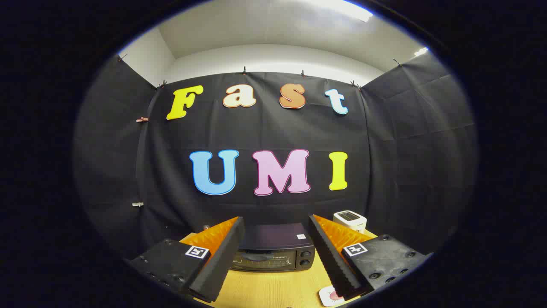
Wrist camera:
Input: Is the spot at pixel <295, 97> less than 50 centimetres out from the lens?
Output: No
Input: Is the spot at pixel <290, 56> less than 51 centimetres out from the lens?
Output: No
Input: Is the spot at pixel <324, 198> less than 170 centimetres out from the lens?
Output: Yes
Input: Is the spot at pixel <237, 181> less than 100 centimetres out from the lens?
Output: Yes
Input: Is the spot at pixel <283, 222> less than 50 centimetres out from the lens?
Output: No
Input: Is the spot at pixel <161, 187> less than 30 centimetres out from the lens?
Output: No
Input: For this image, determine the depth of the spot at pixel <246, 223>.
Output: About 78.7 centimetres
